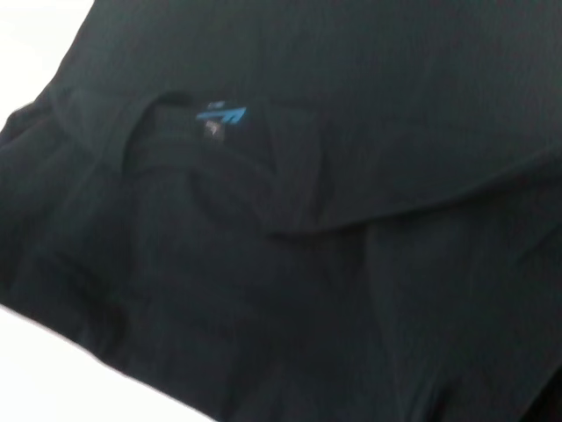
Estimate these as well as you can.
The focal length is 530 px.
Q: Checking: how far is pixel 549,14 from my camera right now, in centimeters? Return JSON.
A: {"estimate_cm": 29.5}
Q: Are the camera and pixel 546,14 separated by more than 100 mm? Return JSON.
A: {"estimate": true}
